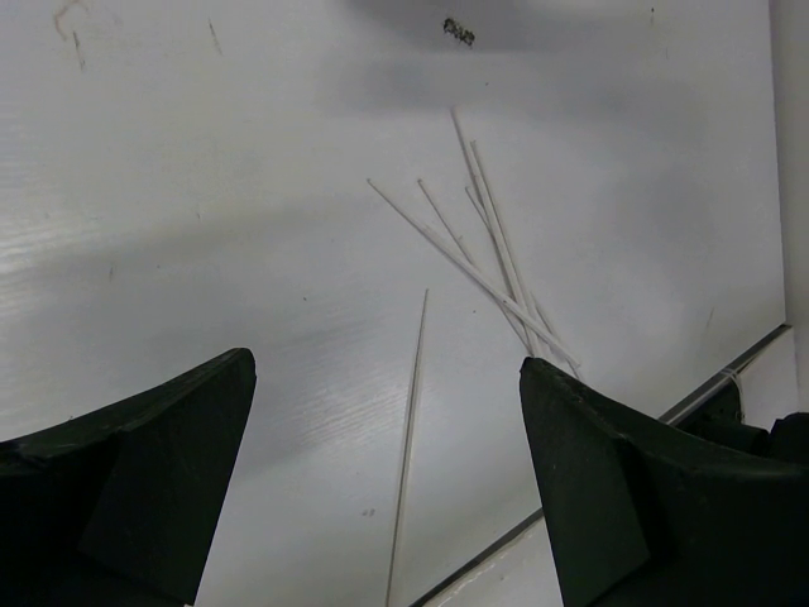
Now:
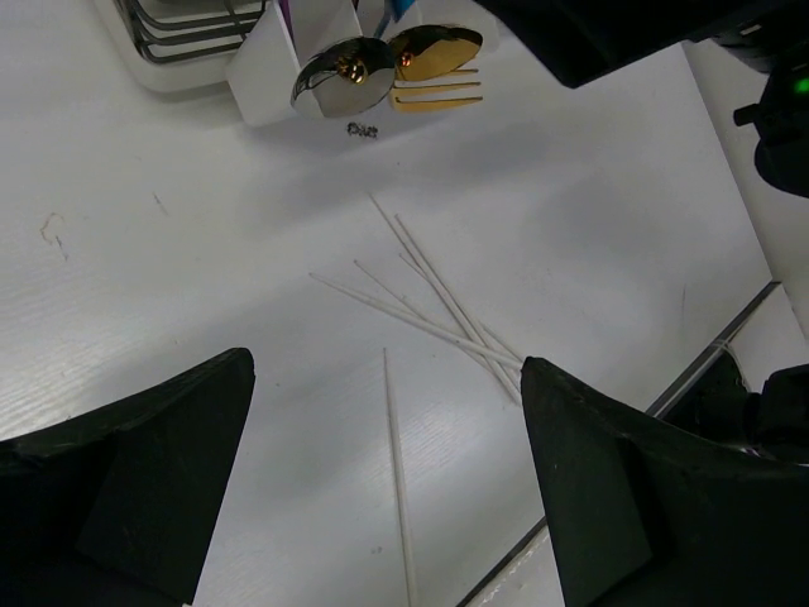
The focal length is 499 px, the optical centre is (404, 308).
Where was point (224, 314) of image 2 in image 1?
[263, 197]
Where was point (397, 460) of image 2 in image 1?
[412, 417]
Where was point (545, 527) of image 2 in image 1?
[541, 521]
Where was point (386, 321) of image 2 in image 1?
[435, 259]
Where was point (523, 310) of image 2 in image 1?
[570, 287]
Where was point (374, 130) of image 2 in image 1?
[471, 37]
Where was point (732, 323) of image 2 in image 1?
[743, 354]
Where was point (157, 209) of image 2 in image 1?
[211, 42]
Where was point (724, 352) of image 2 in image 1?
[731, 381]
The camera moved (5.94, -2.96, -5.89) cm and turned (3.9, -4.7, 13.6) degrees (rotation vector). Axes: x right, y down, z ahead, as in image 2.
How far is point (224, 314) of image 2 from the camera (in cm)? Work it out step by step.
In image 1: (263, 197)
Lens distortion: small
Without the rotation = (263, 197) rotated by (-3.9, 4.7, -13.6) degrees = (290, 264)
Disparity in x = 290 - 224 = 66 px
Pixels from centre = 290 - 404 = -114 px
Depth = (focal length * move right - pixels from centre * move ahead) / disparity = (499 * 5.94 - (-114) * (-5.89)) / 66 = (2964.06 - 671.46) / 66 = 2292.6 / 66 = 34.7 cm
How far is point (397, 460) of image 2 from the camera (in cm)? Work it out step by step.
In image 1: (412, 417)
Lens distortion: small
Without the rotation = (412, 417) rotated by (-3.9, 4.7, -13.6) degrees = (483, 444)
Disparity in x = 483 - 397 = 86 px
Pixels from centre = 483 - 404 = 79 px
Depth = (focal length * move right - pixels from centre * move ahead) / disparity = (499 * 5.94 - 79 * (-5.89)) / 86 = (2964.06 - (-465.31)) / 86 = 3429.37 / 86 = 39.9 cm
